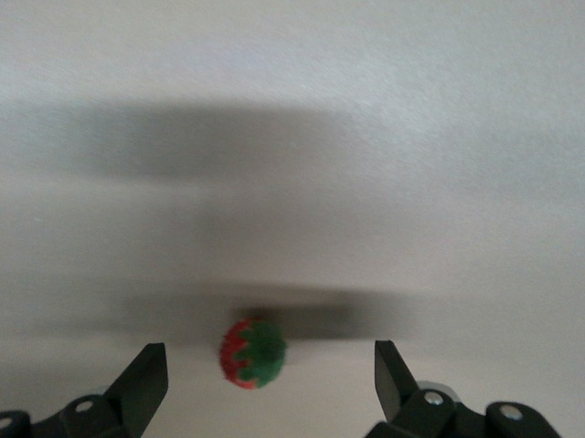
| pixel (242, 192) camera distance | 16 centimeters |
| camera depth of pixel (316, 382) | 19 centimeters |
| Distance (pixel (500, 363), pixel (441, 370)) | 3 centimeters |
